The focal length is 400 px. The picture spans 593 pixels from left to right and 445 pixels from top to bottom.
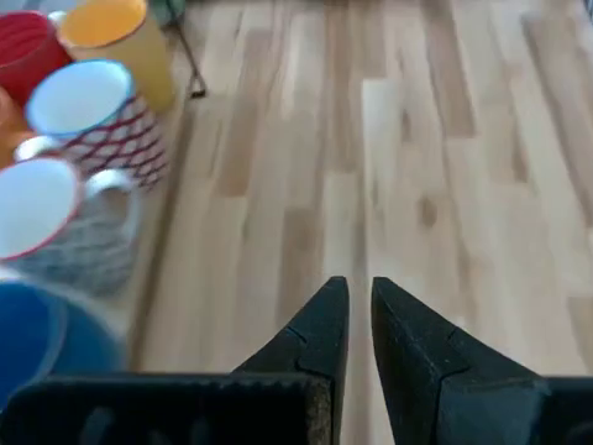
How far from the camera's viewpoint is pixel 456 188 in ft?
1.38

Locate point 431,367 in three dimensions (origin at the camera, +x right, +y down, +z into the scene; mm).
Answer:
(21, 23, 61)

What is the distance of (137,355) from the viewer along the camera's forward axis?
383mm

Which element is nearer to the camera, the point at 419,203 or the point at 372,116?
the point at 419,203

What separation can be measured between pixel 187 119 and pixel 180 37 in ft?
0.49

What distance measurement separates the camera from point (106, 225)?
0.32 metres

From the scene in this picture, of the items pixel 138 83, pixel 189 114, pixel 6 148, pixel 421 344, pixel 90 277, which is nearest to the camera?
pixel 421 344

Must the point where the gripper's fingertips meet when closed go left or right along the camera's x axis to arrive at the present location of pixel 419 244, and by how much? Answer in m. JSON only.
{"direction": "right", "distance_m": 0.106}

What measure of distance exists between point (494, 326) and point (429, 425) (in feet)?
1.09

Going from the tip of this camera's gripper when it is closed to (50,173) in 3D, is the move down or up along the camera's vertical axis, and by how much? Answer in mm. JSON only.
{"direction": "up", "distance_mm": 56}

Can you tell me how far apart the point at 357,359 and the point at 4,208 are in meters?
0.30

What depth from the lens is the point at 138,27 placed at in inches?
15.00

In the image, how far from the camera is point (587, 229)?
37.7 cm

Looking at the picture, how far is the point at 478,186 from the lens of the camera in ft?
1.37

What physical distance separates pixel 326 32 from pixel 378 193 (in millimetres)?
281

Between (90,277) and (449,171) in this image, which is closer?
(90,277)

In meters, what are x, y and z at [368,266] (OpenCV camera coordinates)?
(0.072, 0.043, 0.392)

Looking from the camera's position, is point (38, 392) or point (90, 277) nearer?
point (38, 392)

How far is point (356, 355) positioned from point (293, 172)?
0.700 feet

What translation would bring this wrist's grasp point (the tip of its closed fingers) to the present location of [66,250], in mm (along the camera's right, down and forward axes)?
(-179, -1, 182)

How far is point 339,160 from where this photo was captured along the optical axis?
46.0cm

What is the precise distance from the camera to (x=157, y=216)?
1.337 ft

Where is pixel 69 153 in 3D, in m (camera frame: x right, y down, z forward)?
(-0.182, -0.055, 0.336)

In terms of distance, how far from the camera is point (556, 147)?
42.7 centimetres

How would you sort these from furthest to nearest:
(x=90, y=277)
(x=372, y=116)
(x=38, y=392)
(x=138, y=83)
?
(x=372, y=116)
(x=138, y=83)
(x=90, y=277)
(x=38, y=392)

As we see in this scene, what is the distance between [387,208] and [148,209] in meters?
0.24

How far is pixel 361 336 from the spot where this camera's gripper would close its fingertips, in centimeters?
26.9
